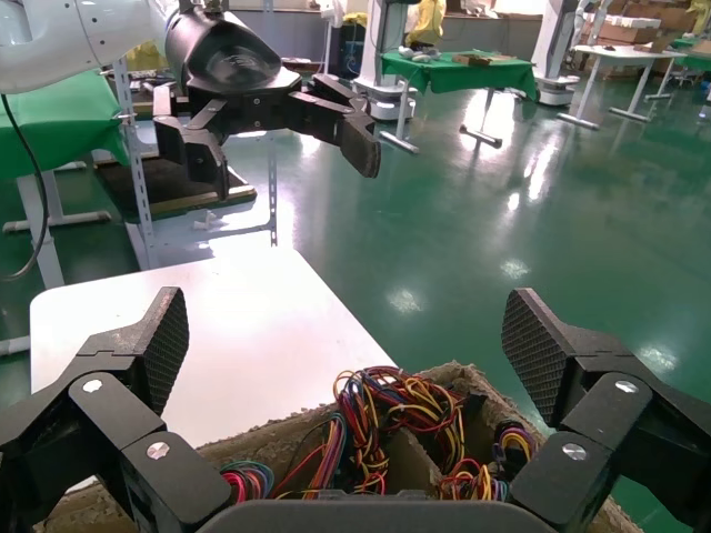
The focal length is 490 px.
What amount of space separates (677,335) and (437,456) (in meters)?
2.08

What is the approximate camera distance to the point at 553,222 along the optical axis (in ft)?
9.29

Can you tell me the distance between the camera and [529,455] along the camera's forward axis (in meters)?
0.39

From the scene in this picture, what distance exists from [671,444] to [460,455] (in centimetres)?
33.2

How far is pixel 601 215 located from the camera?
293.6 centimetres

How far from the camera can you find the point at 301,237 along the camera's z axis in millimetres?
2539

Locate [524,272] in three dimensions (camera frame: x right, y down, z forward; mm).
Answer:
(803, 31, 2391)

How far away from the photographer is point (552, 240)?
2.67 meters

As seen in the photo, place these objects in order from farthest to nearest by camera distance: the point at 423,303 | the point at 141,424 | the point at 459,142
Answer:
the point at 459,142, the point at 423,303, the point at 141,424

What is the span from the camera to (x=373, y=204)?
9.536 feet

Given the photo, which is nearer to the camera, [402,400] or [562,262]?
[402,400]

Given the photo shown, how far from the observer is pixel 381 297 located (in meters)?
2.15

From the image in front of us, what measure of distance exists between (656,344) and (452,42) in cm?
438.2

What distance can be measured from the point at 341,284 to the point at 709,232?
213.1 centimetres

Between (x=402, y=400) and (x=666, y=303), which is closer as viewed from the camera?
(x=402, y=400)

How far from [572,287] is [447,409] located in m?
2.13

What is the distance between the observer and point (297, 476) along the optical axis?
15.34 inches

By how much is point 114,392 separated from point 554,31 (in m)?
5.94

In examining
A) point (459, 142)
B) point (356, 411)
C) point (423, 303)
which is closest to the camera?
point (356, 411)

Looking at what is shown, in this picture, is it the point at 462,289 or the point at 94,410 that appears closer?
the point at 94,410

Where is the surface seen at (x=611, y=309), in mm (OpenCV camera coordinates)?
(1111, 188, 2208)

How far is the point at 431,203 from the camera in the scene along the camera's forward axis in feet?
9.66

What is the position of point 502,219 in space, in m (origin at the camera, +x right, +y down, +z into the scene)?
(0.823, -0.265, 2.820)
